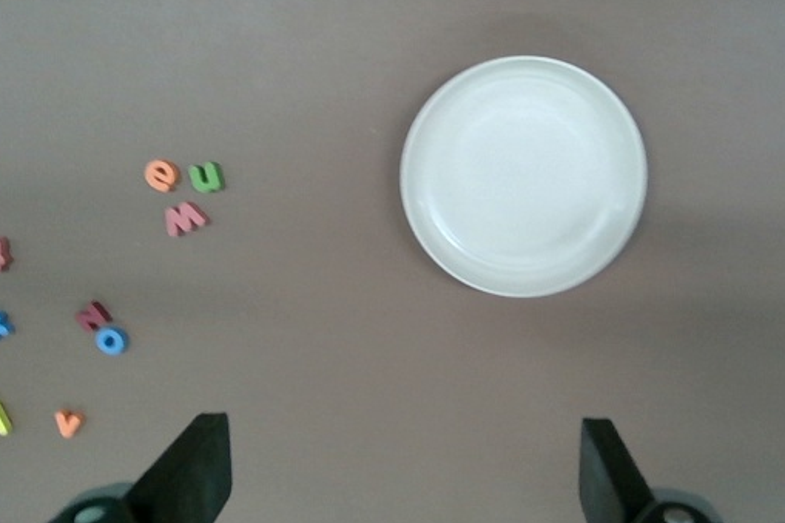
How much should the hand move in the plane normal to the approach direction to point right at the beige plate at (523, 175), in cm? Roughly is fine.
right: 8 cm, then up: 5 cm

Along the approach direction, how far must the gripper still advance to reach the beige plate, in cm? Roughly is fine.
approx. 35 cm

